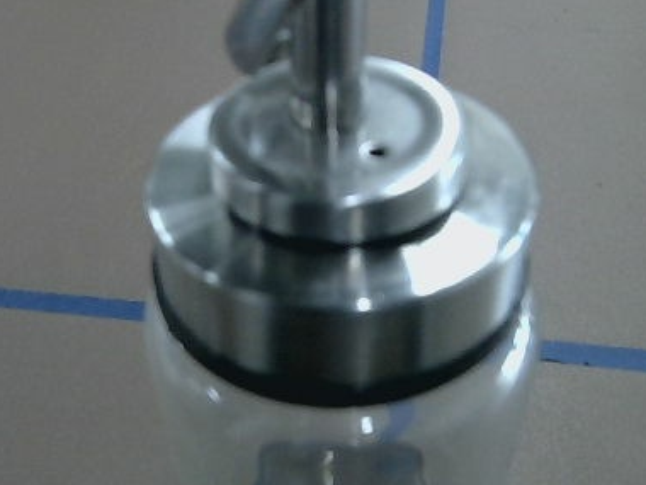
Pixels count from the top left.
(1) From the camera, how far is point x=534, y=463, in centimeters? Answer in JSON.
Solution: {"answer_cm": 25.9}
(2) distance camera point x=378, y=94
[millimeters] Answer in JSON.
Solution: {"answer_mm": 103}
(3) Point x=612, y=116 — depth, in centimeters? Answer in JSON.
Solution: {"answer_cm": 40.3}
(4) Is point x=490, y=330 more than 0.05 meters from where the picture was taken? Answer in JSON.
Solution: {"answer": true}
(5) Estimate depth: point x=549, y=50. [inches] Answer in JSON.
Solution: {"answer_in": 17.7}
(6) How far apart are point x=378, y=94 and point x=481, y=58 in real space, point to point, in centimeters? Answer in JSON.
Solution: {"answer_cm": 36.1}
